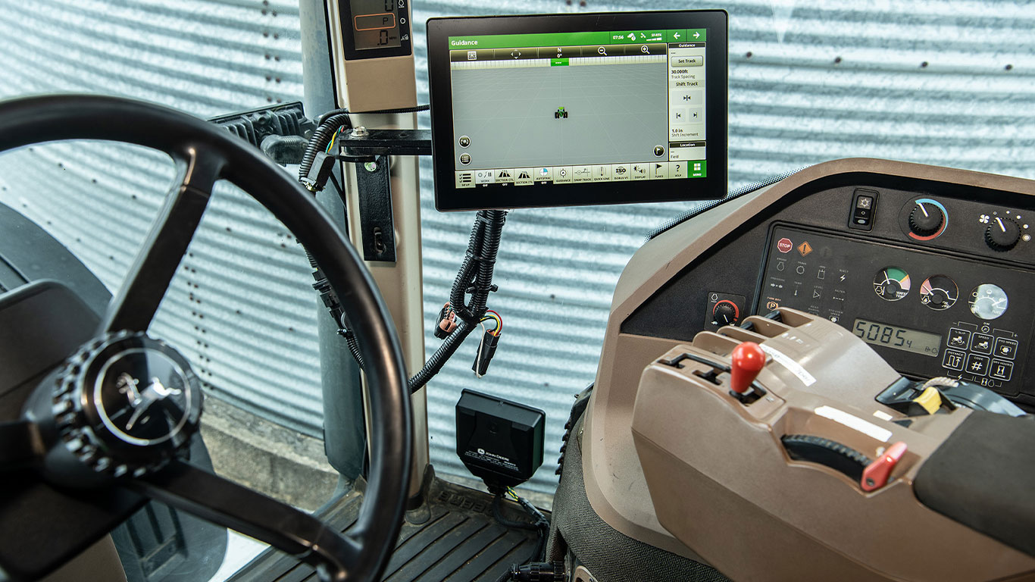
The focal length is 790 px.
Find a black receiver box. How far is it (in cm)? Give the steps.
Position in the image: (499, 438)
Opposite edges: (461, 395), (531, 477)
Apparent size = sqrt((531 - 461)^2 + (477 - 395)^2) = 108 px
Actual size ≈ 15.5 cm
Depth = focal length * actual size / apparent size = 790 * 15.5 / 108 = 113.4 cm
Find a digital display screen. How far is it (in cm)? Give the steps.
Position in the image: (580, 109)
Opposite edges: (433, 115), (724, 102)
Apparent size = sqrt((724 - 433)^2 + (115 - 102)^2) = 291 px
Actual size ≈ 30.7 cm
Depth = focal length * actual size / apparent size = 790 * 30.7 / 291 = 83.3 cm
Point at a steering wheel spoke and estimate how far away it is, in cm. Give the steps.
Position in the image: (252, 517)
Opposite edges: (130, 482), (356, 560)
Apparent size = sqrt((356 - 130)^2 + (560 - 482)^2) = 239 px
Actual size ≈ 14.9 cm
Depth = focal length * actual size / apparent size = 790 * 14.9 / 239 = 49.3 cm
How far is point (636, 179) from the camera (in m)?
0.85
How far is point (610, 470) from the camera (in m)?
0.81
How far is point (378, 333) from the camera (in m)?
0.57
